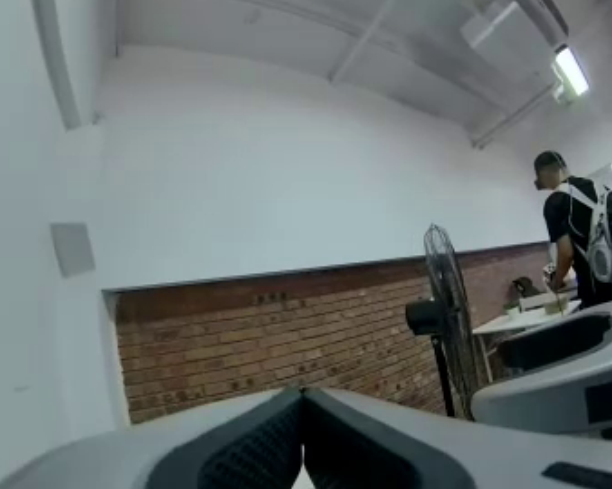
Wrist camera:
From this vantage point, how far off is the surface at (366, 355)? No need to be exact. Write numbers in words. One hundred fifty-eight centimetres.
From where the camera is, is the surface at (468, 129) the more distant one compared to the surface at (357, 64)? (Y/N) Y.
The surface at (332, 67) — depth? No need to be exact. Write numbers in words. Two hundred sixteen centimetres.
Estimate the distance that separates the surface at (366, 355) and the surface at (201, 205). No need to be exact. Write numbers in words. One hundred twenty-nine centimetres.
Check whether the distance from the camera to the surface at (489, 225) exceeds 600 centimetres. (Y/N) N.
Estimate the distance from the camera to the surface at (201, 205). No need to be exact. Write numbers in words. One hundred thirty-two centimetres.
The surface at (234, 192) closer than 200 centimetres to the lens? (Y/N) Y.
